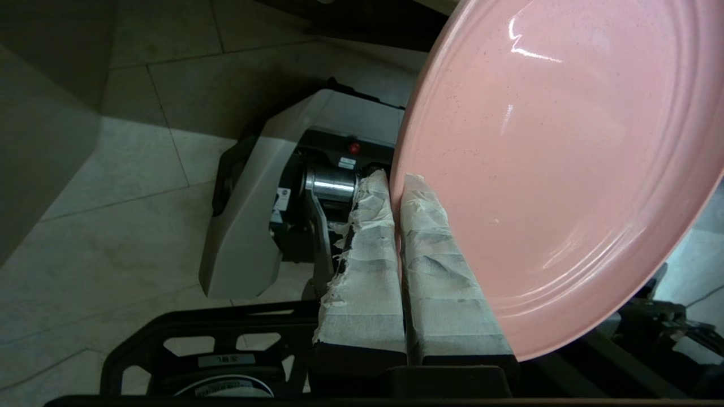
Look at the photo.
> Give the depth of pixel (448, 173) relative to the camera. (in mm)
around 156 millimeters
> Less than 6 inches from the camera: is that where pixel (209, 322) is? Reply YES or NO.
NO
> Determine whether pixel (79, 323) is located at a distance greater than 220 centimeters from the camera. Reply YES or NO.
NO
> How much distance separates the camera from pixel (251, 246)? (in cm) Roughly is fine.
around 90 centimeters
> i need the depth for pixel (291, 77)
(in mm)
around 993 millimeters
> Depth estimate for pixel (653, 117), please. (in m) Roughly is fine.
around 0.19 meters
